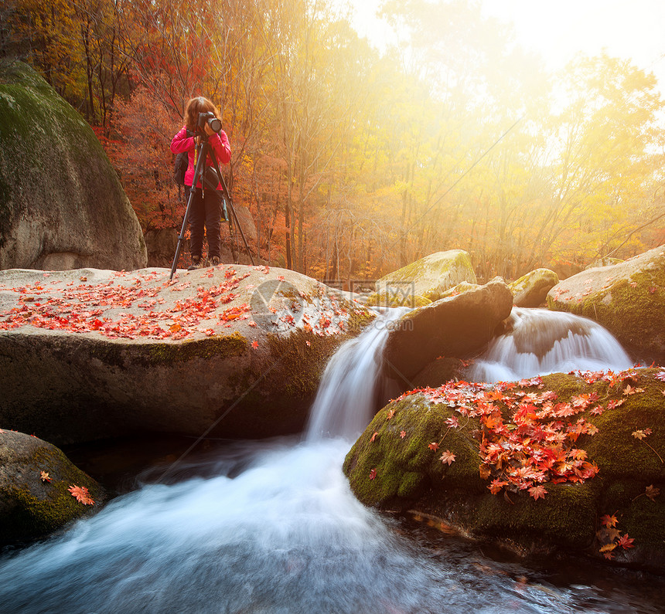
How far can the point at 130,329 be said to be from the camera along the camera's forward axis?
15.3ft

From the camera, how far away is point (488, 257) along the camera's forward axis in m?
20.5

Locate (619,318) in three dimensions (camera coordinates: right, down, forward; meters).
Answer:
(5.48, 0.22, 6.65)

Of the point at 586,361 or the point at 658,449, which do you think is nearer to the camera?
the point at 658,449

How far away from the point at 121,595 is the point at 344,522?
1762mm

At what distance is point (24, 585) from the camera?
2.54 m

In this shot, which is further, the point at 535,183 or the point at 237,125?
the point at 535,183

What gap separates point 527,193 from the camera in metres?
18.4

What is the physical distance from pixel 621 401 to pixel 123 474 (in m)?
5.11

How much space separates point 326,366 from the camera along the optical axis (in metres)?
5.43

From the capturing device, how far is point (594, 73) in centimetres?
1442

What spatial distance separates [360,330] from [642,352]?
510 cm

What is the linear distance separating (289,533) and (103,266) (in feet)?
31.3

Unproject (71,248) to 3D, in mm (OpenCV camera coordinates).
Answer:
(-6789, -1529, 9062)

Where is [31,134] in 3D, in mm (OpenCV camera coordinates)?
(-7402, -4238, 8562)

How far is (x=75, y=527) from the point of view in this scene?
3.07 metres

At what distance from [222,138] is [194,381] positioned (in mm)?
4026

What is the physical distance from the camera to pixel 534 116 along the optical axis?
16.5 m

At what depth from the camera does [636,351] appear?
636 centimetres

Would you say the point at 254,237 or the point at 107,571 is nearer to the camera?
the point at 107,571

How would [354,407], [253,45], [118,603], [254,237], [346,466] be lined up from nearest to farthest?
[118,603] < [346,466] < [354,407] < [253,45] < [254,237]

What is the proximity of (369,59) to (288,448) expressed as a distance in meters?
14.7

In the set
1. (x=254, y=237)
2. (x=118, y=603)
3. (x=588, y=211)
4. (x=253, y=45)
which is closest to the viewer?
(x=118, y=603)
